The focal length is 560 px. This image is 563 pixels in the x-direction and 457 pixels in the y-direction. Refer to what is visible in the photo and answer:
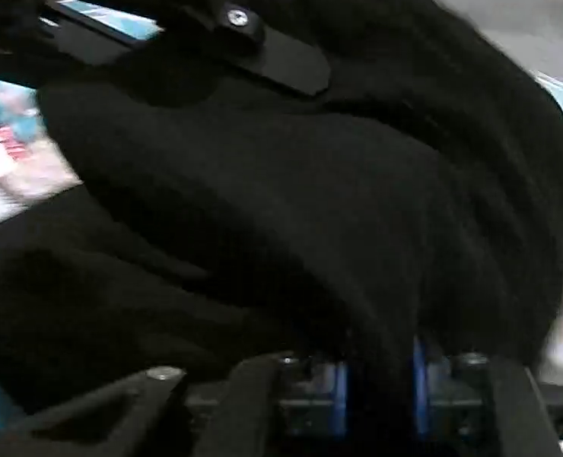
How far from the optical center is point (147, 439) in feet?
0.238

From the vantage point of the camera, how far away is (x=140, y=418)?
0.077 m

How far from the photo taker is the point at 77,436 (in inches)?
3.05

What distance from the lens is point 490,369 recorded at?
9.1 cm
